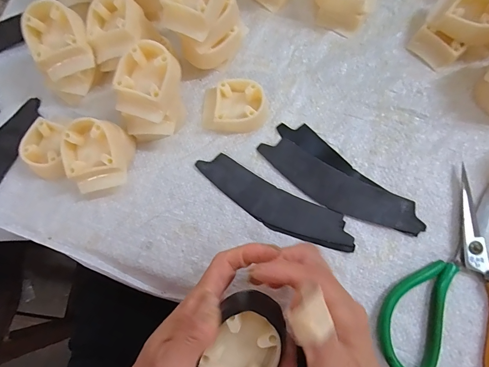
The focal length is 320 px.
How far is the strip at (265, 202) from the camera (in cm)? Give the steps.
Opposite edges: (195, 165), (355, 247)
True size: about 16.6 cm
Apparent size = sqrt((355 - 195)^2 + (247 - 165)^2) = 180 px
Distance from the camera = focal length * true size / apparent size = 320 * 16.6 / 180 = 29.5 cm
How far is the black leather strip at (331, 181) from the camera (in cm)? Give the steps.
Opposite edges: (257, 149), (424, 231)
True size: about 17.2 cm
Apparent size = sqrt((424 - 257)^2 + (231 - 149)^2) = 186 px
Distance from the camera = focal length * true size / apparent size = 320 * 17.2 / 186 = 29.6 cm
